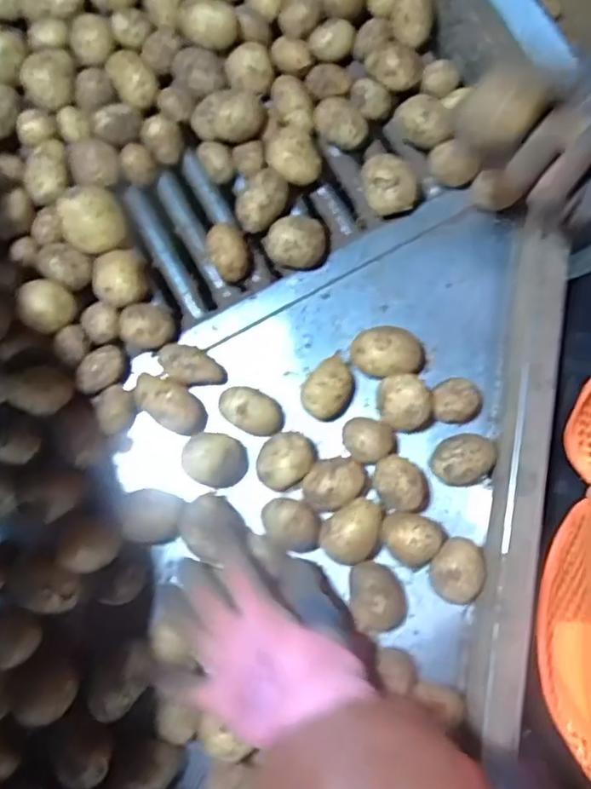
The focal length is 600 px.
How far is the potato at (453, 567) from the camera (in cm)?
46.3
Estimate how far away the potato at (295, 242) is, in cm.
51.9
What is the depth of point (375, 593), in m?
0.443
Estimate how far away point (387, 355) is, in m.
0.485
